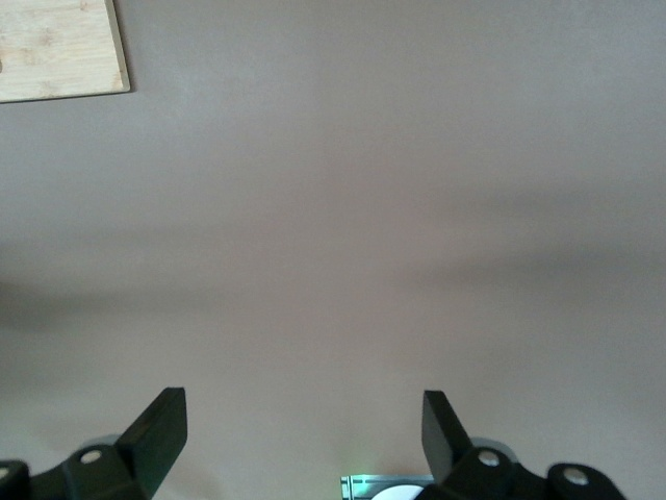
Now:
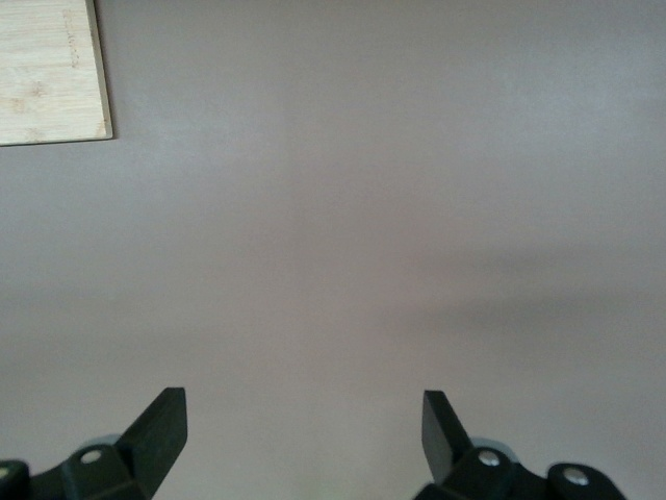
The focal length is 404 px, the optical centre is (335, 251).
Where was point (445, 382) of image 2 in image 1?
[484, 347]
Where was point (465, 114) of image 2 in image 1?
[522, 54]
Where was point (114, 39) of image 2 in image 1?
out of view
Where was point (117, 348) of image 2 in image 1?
[148, 310]
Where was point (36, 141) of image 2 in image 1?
[51, 95]
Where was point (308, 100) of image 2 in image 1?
[342, 42]
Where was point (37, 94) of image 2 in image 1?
[47, 42]
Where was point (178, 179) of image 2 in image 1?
[202, 135]
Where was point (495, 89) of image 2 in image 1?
[560, 22]
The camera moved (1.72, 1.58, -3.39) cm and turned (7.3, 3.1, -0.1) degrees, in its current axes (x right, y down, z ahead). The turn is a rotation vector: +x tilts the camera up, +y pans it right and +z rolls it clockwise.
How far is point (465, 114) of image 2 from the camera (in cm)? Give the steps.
In image 1: (522, 54)
Lens distortion: small
With the camera's turn undone = (522, 54) rotated by (-7.3, -3.1, 0.1) degrees = (488, 118)
Parallax in x = 488 - 465 = 23 px
Pixels from centre = 488 - 335 = 153 px
Depth = (focal length * move right - pixels from centre * move ahead) / parallax = (404 * 1.72 - 153 * (-3.39)) / 23 = (694.88 - (-518.67)) / 23 = 1213.55 / 23 = 52.8 cm
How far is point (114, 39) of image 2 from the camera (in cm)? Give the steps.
In image 1: out of view, so can't triangulate
Depth ~ 51.8 cm
